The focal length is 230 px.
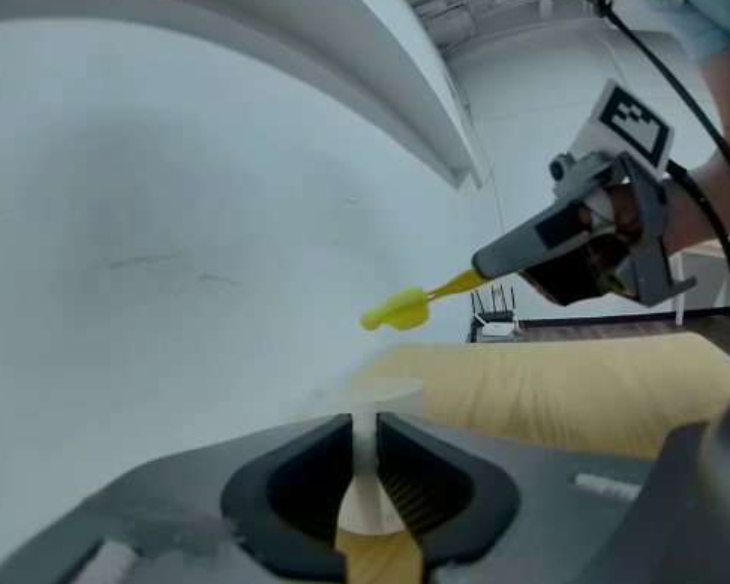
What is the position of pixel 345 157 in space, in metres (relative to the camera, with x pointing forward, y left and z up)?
(0.451, 0.040, 0.292)

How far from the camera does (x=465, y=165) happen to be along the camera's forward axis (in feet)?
4.430

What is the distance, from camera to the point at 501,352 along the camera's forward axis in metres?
0.349

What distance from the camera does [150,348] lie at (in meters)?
0.166

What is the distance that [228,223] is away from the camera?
0.246 m

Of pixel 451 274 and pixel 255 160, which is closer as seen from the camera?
pixel 255 160

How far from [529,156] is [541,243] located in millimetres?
2312

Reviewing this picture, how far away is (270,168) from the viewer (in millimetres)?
299

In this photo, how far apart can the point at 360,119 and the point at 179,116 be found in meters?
0.461

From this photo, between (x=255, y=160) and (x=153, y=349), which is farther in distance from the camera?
(x=255, y=160)

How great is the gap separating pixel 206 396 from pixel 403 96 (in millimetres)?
950

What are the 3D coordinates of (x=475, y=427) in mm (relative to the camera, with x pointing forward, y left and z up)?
(204, -118, -142)

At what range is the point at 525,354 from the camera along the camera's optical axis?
1.056ft

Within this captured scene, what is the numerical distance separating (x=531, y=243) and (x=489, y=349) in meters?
0.297

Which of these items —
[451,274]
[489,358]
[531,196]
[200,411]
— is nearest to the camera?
[200,411]

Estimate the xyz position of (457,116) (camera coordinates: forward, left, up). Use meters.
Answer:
(1.096, -0.552, 1.034)

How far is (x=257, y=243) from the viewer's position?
27.9 centimetres

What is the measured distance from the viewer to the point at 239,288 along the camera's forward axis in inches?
10.01

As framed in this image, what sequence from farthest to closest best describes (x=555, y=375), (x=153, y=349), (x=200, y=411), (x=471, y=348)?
(x=471, y=348) > (x=555, y=375) > (x=200, y=411) > (x=153, y=349)

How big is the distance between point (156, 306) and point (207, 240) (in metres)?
0.093

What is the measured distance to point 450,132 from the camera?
2.990ft

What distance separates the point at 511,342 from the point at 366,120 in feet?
4.239

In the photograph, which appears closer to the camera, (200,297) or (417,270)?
(200,297)
